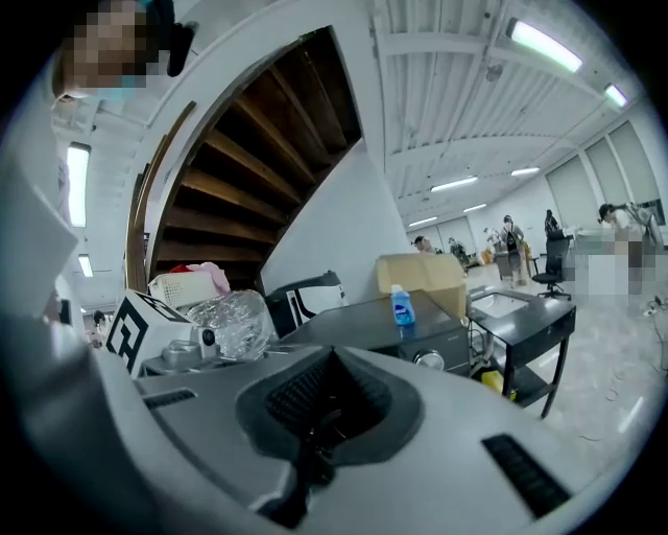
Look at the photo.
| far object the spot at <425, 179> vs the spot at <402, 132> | the spot at <425, 179> |
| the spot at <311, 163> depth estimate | 1.45 m |
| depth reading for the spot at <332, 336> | 0.45 m |
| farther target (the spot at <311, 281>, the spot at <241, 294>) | the spot at <311, 281> |
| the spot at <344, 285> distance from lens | 1.70 m |
